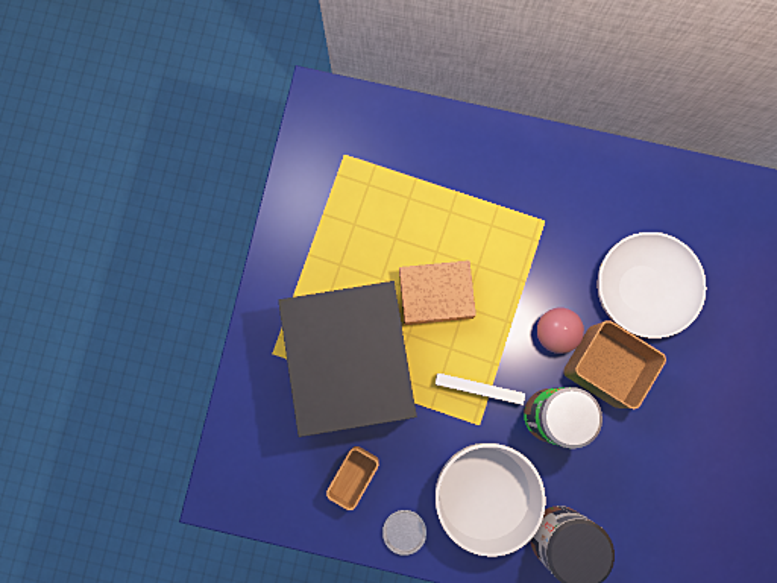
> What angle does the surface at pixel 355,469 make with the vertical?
90 deg
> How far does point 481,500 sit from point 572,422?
7 inches
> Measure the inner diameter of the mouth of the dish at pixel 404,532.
2 inches
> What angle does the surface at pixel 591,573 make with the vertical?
90 deg
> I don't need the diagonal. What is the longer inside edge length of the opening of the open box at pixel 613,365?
3 inches
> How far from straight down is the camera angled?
8 deg
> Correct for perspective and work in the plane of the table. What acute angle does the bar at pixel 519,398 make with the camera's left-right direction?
13 deg
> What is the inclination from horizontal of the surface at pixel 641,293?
0 deg
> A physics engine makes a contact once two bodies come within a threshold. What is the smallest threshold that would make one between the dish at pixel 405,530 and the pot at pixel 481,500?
1 inch
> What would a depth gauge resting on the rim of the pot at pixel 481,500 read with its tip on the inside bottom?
2 inches
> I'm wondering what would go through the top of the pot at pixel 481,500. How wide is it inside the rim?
5 inches
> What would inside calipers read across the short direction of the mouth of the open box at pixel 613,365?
3 inches
